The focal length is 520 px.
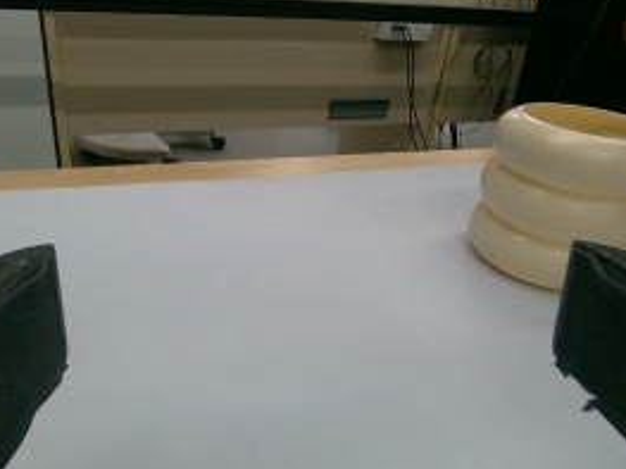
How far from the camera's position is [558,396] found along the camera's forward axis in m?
0.26

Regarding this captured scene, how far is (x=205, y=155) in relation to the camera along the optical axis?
6.825 ft

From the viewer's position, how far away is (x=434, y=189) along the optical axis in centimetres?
47.4

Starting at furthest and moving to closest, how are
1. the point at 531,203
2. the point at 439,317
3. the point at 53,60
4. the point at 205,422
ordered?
the point at 53,60 > the point at 531,203 > the point at 439,317 > the point at 205,422

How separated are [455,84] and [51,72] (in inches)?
48.14

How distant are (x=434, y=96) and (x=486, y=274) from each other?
146.6cm

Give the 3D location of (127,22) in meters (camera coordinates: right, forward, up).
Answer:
(-0.468, 1.243, 0.534)

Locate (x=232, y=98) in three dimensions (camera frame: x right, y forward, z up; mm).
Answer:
(-236, 1465, 391)

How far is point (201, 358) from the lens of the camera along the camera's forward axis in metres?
0.24

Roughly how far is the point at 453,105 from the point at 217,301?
5.344 feet

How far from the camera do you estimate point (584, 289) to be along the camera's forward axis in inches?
3.47

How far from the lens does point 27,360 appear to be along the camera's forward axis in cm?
7.3

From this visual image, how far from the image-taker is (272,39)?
141.4 centimetres

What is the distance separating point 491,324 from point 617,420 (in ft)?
0.73

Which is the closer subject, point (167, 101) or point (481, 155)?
point (481, 155)

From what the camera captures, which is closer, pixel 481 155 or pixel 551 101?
pixel 481 155

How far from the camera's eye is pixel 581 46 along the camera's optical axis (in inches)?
55.84
